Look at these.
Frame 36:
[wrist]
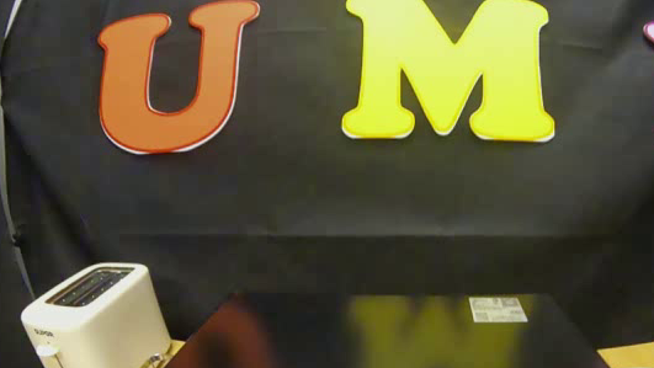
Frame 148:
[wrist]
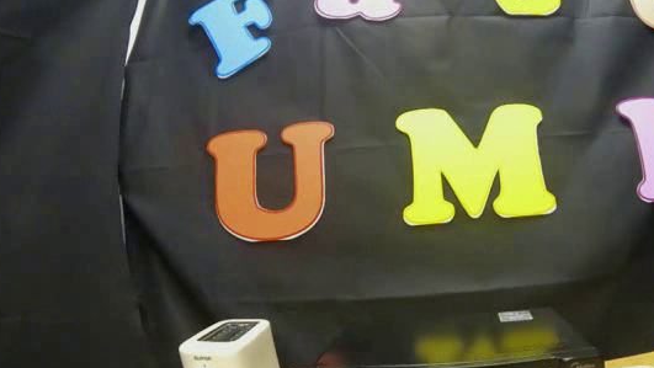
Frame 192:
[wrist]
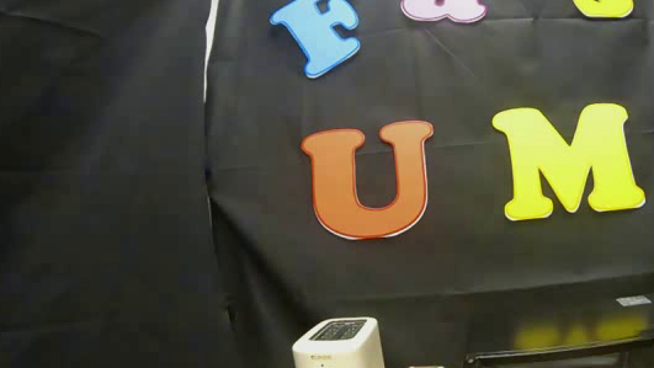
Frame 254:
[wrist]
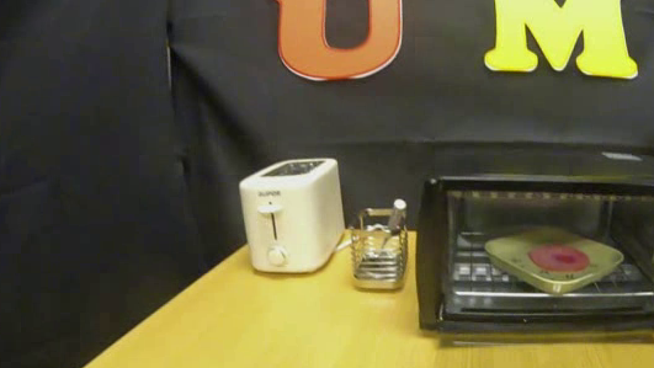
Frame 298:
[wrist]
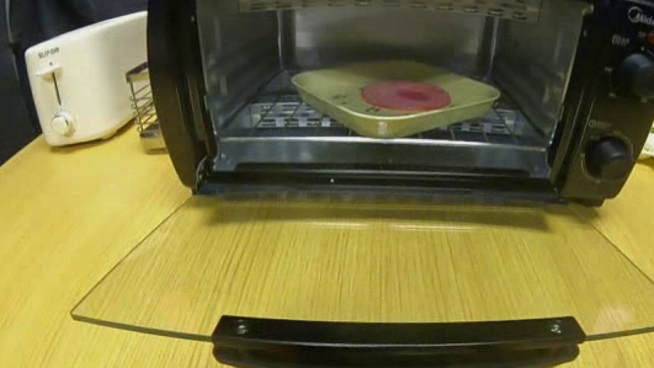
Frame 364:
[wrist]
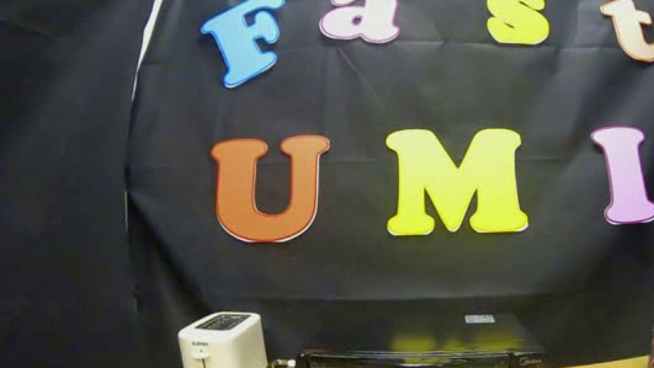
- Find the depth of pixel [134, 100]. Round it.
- ~104 cm
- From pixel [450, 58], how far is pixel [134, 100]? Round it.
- ~88 cm
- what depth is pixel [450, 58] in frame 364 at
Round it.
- ~93 cm
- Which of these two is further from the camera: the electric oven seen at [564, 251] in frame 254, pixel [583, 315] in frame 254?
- The electric oven seen at [564, 251] in frame 254
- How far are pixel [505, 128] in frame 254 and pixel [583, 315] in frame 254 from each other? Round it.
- ~47 cm
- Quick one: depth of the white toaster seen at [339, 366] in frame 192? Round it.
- ~53 cm
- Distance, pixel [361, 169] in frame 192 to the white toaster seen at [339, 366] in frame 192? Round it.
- ~50 cm
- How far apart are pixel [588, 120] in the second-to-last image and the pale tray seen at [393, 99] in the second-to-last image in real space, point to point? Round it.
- ~15 cm
